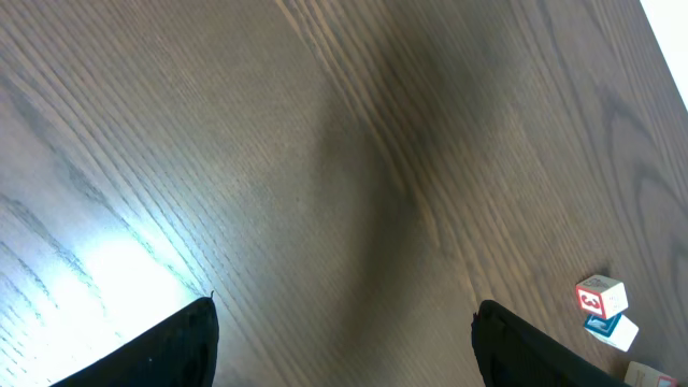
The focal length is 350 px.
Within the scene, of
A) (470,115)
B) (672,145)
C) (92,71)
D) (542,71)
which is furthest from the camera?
(672,145)

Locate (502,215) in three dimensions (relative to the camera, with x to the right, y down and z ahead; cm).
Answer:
(15.5, 2.1, 34.6)

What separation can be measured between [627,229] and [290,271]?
38.1cm

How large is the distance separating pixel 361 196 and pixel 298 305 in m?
0.107

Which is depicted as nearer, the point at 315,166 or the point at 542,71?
the point at 315,166

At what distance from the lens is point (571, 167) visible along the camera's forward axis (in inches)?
14.46

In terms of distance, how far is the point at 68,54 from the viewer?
24.1 cm

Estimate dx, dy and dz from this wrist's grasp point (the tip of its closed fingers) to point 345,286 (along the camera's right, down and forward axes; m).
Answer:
(0.000, 0.046, 0.208)

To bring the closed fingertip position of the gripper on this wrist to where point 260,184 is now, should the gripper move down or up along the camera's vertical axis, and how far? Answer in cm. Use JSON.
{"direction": "up", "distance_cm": 4.2}

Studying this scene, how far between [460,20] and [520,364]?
0.328m

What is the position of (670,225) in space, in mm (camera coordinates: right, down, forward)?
(386, 37, 412)

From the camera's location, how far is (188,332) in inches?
3.11

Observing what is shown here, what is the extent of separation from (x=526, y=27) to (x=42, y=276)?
46.4 cm

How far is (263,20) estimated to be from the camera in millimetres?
276

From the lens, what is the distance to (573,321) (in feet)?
1.235

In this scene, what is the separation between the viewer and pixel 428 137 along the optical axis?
320mm

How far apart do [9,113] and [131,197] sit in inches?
3.63

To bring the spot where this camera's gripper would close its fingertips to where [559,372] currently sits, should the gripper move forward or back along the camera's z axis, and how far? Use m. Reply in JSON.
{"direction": "back", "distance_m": 0.036}

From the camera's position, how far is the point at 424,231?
1.057ft

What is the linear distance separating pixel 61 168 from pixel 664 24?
59.5 cm

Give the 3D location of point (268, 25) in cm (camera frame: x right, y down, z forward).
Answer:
(-6.3, -13.5, 27.7)

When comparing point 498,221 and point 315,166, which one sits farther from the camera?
point 498,221

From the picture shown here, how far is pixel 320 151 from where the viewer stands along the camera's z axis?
0.961 feet

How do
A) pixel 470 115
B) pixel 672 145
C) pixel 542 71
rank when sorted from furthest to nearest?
1. pixel 672 145
2. pixel 542 71
3. pixel 470 115

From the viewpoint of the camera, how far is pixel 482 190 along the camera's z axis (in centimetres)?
33.8

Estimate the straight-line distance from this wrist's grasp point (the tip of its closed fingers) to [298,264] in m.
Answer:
0.202
